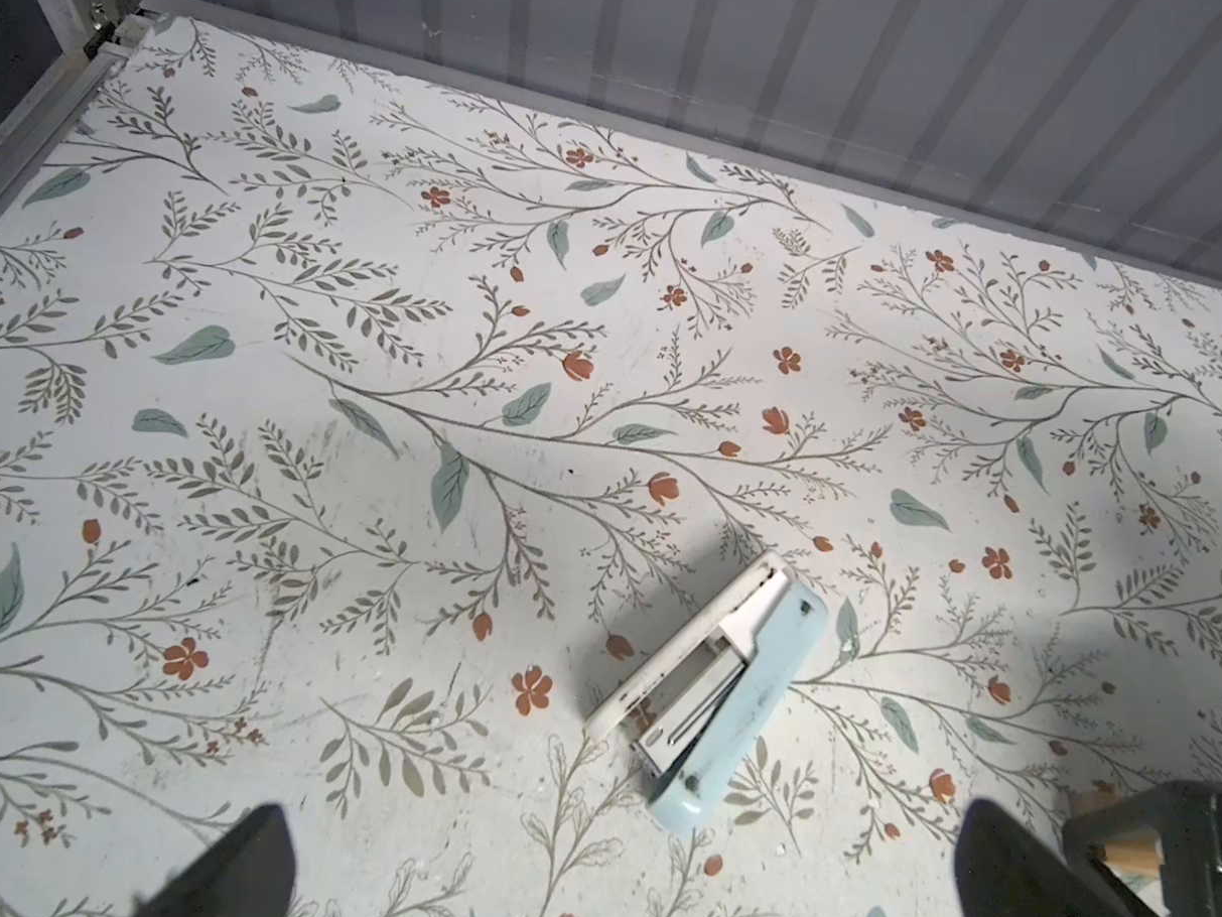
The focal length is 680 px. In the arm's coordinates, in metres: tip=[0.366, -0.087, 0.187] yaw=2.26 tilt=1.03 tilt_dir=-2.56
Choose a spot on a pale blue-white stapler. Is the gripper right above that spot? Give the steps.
Pale blue-white stapler: at (714, 696)
Spot straight below the gripper: (530, 885)
Gap right in the image ≈ 0.063 m
Gap up in the image ≈ 0.057 m
Image right, in the arm's axes = (cos(yaw), sin(yaw)) = (cos(2.26), sin(2.26)) = (-0.636, 0.772)
Image up, in the arm's axes = (-sin(yaw), cos(yaw)) = (-0.772, -0.636)
Move = gap right · image right + gap up · image up = 0.063 · (-0.636, 0.772) + 0.057 · (-0.772, -0.636) = (-0.084, 0.012) m
Goal = tip + move = (0.366, -0.087) + (-0.084, 0.012) = (0.282, -0.075) m
Length of the move = √((-0.084)² + 0.012²) = 0.085 m
Lined up (within 0.02 m)? 0.085 ≥ 0.02, so no
